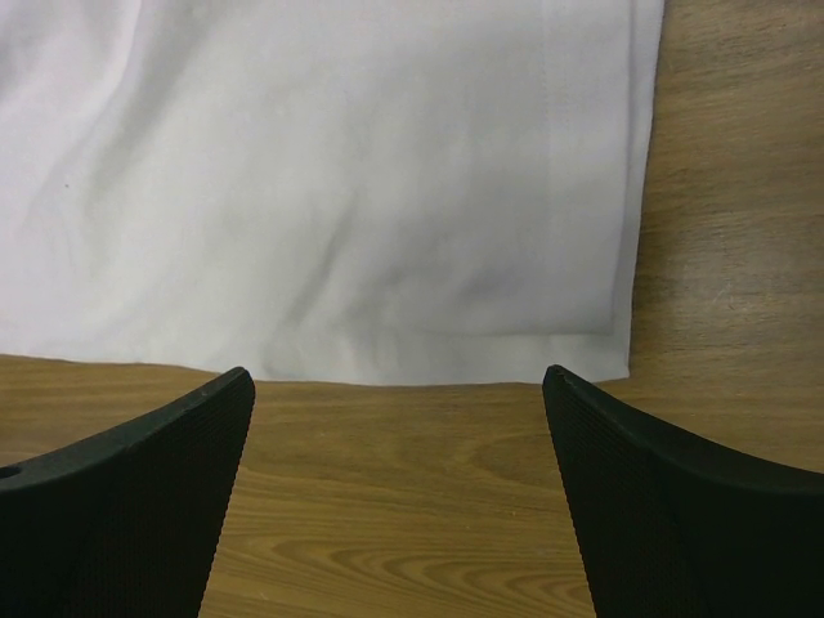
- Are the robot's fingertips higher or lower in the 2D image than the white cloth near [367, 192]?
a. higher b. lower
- b
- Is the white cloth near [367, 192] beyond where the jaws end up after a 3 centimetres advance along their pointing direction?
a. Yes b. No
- a
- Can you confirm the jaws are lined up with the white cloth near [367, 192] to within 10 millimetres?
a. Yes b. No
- b
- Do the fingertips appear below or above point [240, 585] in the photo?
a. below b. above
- b
